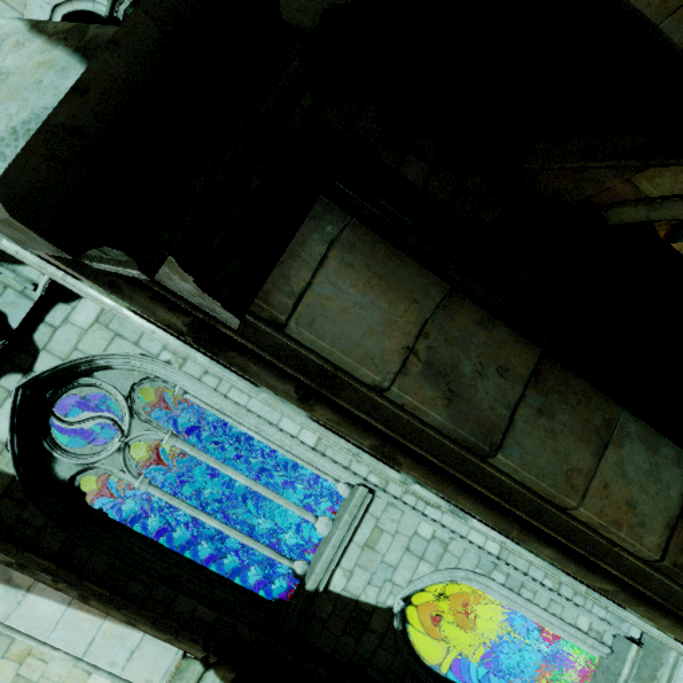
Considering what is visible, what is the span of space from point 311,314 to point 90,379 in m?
6.29

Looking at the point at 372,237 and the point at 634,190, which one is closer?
the point at 372,237

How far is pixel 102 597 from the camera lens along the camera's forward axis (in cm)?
570

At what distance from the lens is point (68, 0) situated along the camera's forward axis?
18.0 ft

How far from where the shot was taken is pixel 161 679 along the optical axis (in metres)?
5.63

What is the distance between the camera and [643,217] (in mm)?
7672

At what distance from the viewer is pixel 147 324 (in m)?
2.84

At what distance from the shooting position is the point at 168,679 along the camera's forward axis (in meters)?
5.63

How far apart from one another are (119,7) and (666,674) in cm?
1370

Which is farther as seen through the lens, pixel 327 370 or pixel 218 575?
pixel 218 575

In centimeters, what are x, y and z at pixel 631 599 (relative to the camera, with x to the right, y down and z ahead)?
(124, 112, 191)

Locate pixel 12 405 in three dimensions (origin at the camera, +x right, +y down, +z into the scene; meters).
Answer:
(-4.70, 0.91, 5.70)

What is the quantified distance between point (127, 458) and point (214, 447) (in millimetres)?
8116

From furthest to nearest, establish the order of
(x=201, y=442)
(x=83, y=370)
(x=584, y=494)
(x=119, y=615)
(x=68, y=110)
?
(x=201, y=442) > (x=83, y=370) > (x=119, y=615) > (x=584, y=494) > (x=68, y=110)

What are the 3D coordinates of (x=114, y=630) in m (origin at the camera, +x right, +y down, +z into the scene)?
(-3.15, 4.00, 5.52)

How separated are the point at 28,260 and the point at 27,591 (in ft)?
16.4

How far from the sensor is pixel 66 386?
248 inches

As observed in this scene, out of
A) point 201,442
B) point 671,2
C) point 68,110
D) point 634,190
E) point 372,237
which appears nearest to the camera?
point 68,110

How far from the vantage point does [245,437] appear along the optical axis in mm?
14680

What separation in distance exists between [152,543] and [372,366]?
663 cm

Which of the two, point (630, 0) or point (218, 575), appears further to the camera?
point (218, 575)

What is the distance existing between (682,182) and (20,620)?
11163 millimetres

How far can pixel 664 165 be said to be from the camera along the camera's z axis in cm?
668
